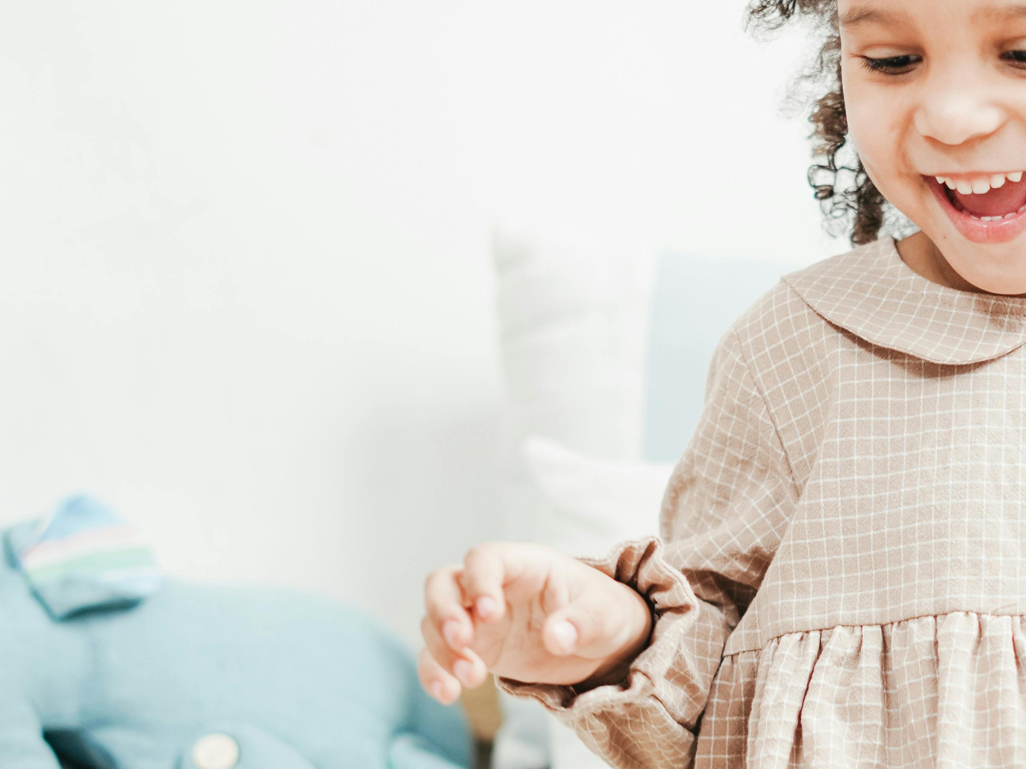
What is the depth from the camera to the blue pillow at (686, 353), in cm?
127.8
